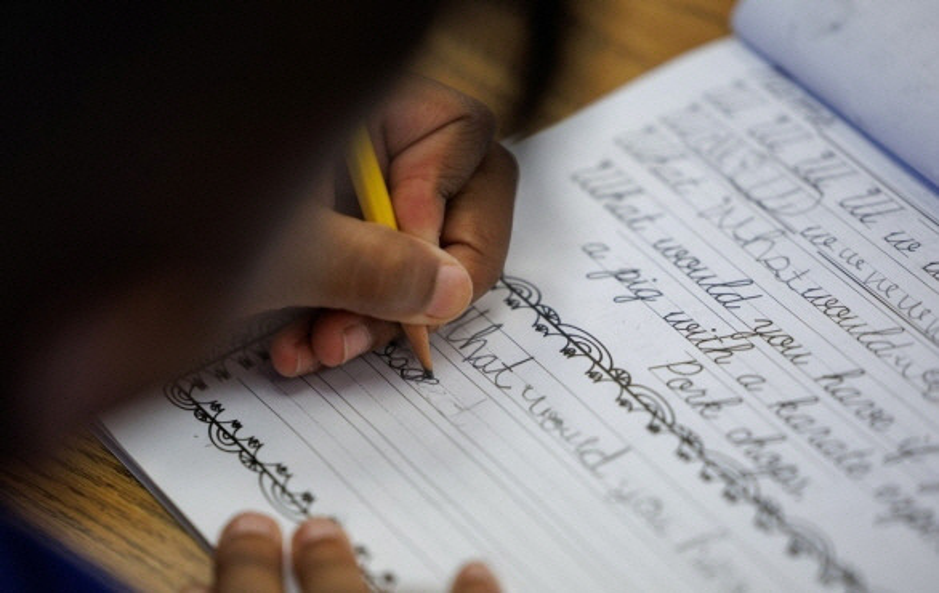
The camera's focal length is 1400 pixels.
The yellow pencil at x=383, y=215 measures 0.2 inches across.
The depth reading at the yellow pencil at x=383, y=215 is 13.6 inches.
